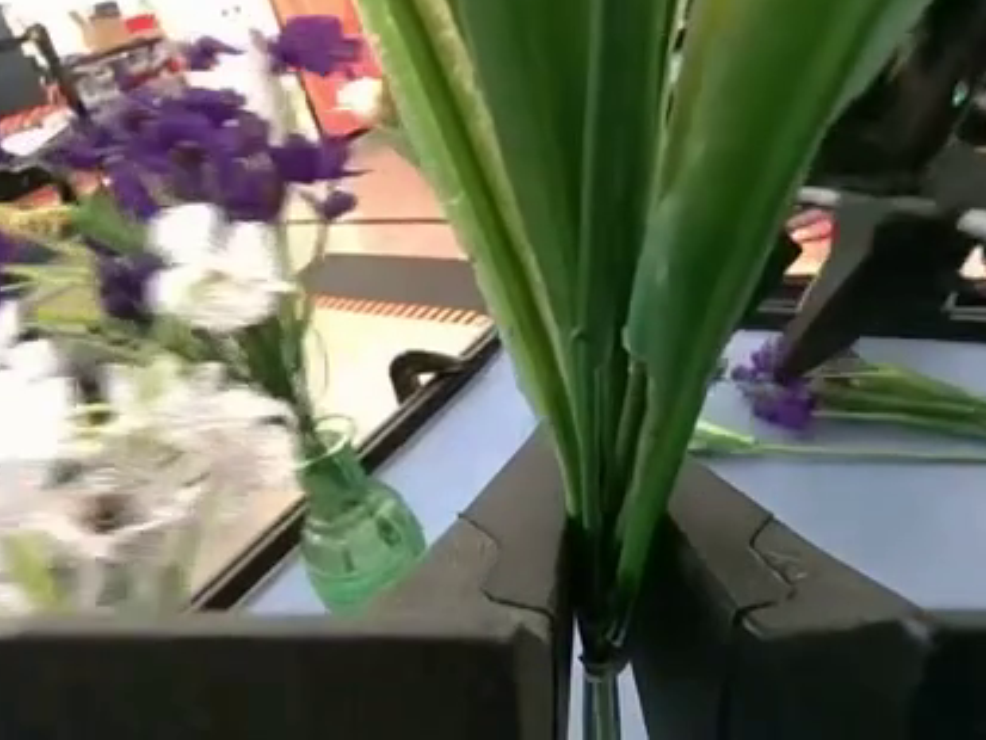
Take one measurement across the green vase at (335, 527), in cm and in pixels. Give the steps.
True size ≈ 6.4 cm
Opposite edges: (301, 552), (390, 488)
Size in pixels = √((390 - 301)² + (552 - 488)²) = 110 px
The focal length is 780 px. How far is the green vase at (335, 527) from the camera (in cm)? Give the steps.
Distance = focal length · true size / size in pixels = 780 · 6.4 / 110 = 45.4 cm
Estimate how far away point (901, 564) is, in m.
0.42
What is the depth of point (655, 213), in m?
0.07
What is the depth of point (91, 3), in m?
5.56
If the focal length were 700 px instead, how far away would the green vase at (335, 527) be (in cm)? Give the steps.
Distance = focal length · true size / size in pixels = 700 · 6.4 / 110 = 40.7 cm
